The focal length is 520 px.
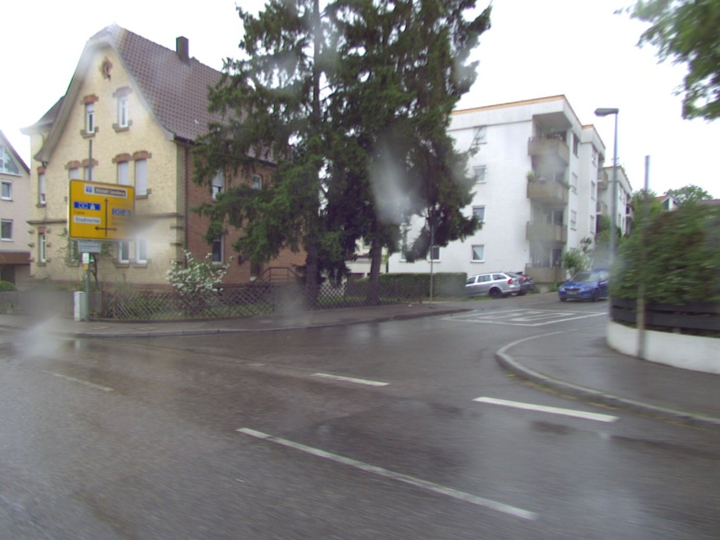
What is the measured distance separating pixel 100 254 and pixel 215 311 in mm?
9121

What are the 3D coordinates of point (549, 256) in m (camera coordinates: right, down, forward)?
(14.80, -1.05, 41.48)

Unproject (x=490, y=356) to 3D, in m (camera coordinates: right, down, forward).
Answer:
(2.51, 1.61, 10.14)

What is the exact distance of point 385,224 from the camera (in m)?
17.8

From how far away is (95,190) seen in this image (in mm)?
19122

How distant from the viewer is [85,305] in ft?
64.3

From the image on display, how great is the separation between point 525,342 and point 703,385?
15.4 ft

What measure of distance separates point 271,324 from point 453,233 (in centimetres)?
966

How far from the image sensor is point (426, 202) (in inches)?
886

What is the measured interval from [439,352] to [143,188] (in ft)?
58.7

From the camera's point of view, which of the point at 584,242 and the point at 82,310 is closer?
the point at 82,310

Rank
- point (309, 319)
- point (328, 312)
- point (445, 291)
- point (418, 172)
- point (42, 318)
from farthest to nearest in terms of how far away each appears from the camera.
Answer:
point (445, 291)
point (42, 318)
point (418, 172)
point (328, 312)
point (309, 319)

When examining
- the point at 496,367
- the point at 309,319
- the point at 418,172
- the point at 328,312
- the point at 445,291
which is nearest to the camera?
the point at 496,367

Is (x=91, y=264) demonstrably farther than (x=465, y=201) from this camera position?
Yes

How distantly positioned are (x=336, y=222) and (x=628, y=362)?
44.8ft

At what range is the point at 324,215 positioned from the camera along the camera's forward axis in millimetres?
18069

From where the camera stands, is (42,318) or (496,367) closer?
(496,367)

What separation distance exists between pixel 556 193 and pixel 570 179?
4772mm

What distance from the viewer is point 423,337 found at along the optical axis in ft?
43.3

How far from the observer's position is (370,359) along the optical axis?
9.92m

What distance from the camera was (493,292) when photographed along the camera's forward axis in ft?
94.9

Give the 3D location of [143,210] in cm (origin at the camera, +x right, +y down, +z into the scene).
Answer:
(-971, -259, 2317)

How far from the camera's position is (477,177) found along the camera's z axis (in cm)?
2089
